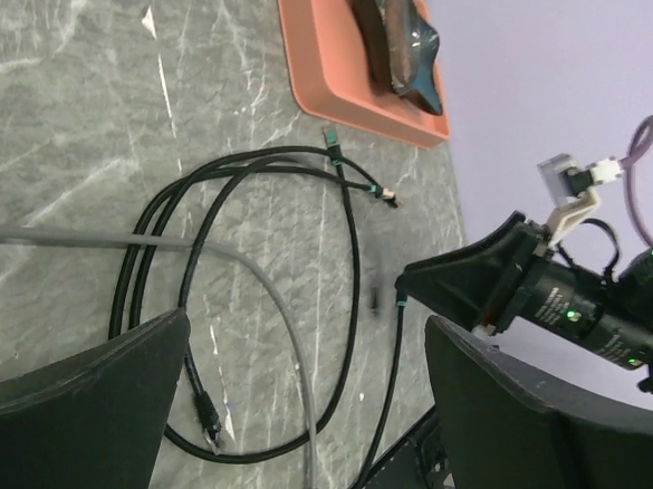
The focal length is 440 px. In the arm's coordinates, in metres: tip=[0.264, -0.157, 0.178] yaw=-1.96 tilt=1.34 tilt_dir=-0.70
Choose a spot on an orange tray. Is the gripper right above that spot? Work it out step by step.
Orange tray: pixel (330, 84)
Spot straight below the gripper: (82, 353)
Error right in the picture ≈ 0.168 m
Error up in the picture ≈ 0.274 m
Picture right, in the arm's axes = (cos(yaw), sin(yaw)) = (cos(-1.96), sin(-1.96)) = (-0.379, -0.925)
Picture up, in the arm's axes = (-sin(yaw), cos(yaw)) = (0.925, -0.379)
Move = error right × picture right + error up × picture up = 0.168 × (-0.379, -0.925) + 0.274 × (0.925, -0.379) = (0.190, -0.259) m
Target = tip + move = (0.264, -0.157) + (0.190, -0.259) = (0.454, -0.416) m
Distance to move = √(0.190² + (-0.259)²) = 0.321 m
Lined up (within 0.02 m)? 0.321 ≥ 0.02, so no
